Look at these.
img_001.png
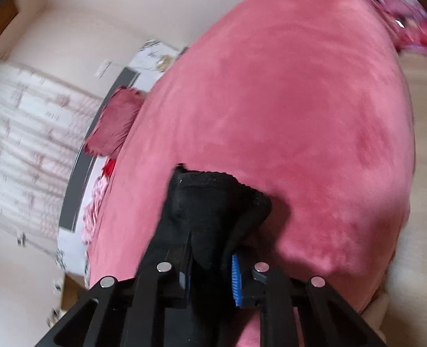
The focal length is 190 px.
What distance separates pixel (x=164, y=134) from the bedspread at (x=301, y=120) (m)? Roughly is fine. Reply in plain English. It's about 0.42m.
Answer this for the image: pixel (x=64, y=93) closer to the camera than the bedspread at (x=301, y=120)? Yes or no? no
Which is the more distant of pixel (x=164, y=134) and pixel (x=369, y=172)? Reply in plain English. Pixel (x=164, y=134) is further.
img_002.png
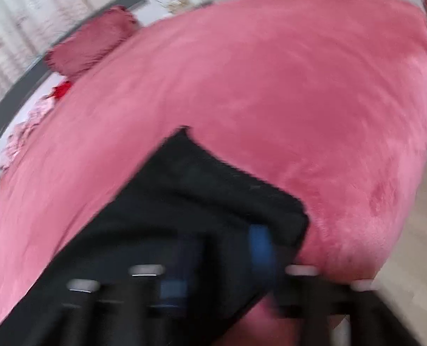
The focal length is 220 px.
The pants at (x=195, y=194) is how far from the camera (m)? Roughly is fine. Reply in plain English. Looks like 0.17m.
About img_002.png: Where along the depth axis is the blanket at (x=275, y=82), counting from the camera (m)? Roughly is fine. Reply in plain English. I'd estimate 0.25m.
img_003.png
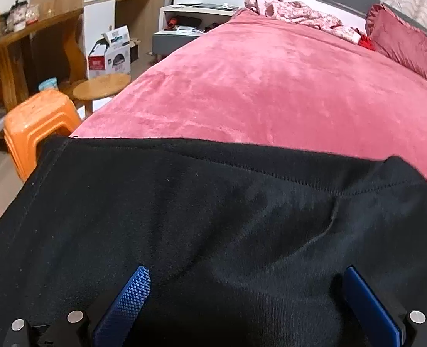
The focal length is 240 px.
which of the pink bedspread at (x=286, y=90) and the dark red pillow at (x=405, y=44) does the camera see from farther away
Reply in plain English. That's the dark red pillow.
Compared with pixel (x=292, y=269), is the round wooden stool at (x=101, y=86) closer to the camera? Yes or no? no
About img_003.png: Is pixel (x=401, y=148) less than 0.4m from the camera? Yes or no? yes
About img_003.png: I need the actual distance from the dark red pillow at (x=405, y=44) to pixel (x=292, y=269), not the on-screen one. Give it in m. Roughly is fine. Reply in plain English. 1.88m
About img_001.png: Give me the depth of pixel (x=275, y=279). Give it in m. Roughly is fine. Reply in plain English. About 0.07m.
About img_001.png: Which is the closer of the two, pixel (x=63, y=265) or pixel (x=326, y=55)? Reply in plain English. That's pixel (x=326, y=55).
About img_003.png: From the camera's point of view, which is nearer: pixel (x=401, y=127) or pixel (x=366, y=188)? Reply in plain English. Pretty sure it's pixel (x=366, y=188).
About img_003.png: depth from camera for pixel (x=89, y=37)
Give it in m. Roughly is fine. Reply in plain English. 1.00m or so.
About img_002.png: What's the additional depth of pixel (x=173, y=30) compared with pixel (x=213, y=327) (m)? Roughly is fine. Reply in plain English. Approximately 0.62m.
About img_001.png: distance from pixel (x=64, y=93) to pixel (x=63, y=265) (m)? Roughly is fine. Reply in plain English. Estimated: 1.93m.
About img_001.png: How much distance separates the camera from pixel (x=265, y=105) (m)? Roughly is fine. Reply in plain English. Estimated at 0.19m.
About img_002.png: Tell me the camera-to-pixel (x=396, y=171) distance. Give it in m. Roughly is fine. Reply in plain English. I'd estimate 0.13m.
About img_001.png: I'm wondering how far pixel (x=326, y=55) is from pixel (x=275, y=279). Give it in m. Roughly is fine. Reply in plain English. Somewhere around 0.22m.
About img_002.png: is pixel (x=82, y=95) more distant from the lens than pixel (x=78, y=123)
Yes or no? yes
